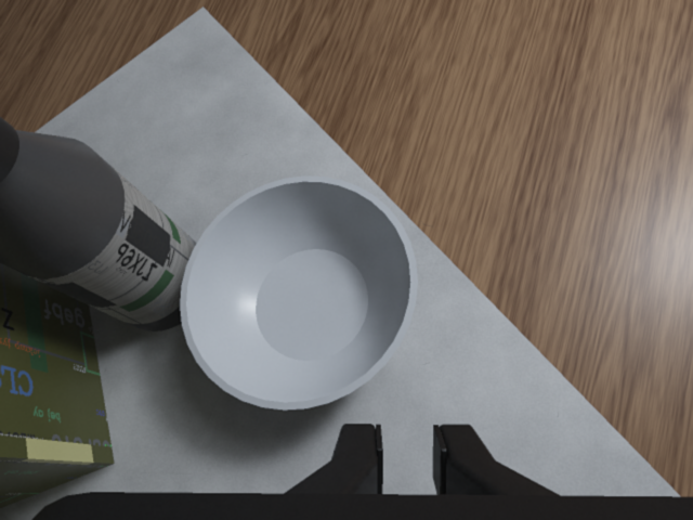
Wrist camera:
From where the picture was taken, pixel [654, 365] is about 243 mm away.
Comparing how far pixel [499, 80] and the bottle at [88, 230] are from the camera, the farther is pixel [499, 80].
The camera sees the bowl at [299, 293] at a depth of 280 mm.
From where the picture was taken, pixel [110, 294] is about 239 mm away.
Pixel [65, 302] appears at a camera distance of 283 mm.
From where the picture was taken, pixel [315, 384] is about 251 mm away.
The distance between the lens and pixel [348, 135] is 313 mm.
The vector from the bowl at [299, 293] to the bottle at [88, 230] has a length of 105 mm.
